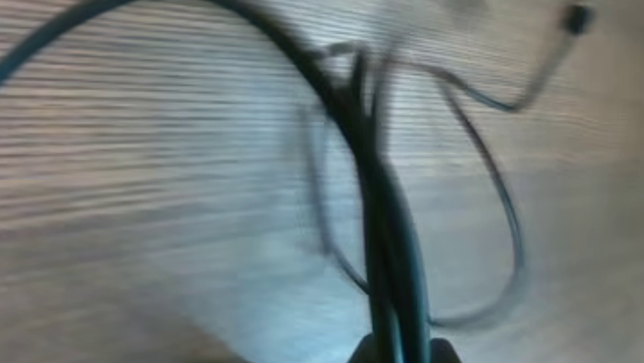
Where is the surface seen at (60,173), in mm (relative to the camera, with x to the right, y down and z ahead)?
(-75, -3, 183)

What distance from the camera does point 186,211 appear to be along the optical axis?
21.2cm

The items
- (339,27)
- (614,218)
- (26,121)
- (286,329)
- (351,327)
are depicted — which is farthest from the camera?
(614,218)

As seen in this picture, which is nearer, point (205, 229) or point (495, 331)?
point (205, 229)

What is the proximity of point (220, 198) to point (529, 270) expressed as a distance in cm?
25.5

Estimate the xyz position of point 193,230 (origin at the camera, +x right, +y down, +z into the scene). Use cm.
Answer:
(-4.4, 1.7, 21.7)

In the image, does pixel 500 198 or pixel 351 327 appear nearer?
pixel 351 327

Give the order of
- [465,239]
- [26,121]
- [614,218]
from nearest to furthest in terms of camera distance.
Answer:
1. [26,121]
2. [465,239]
3. [614,218]

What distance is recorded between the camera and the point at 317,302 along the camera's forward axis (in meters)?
0.27

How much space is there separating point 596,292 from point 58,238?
0.44 meters

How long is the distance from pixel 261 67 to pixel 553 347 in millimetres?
362

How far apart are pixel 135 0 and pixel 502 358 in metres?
0.33

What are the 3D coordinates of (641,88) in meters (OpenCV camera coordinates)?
(0.260, -0.075, 0.441)

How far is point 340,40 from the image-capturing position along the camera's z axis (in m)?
0.23

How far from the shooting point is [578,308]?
18.42 inches

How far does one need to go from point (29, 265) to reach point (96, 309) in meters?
0.03

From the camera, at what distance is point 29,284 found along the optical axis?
18.7 cm

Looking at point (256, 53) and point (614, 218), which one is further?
point (614, 218)

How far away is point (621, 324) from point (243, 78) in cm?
50.8

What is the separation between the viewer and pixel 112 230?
198mm

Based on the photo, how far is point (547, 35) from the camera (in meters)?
0.33

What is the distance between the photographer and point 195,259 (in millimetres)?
220

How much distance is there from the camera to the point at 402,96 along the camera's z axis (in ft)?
0.87
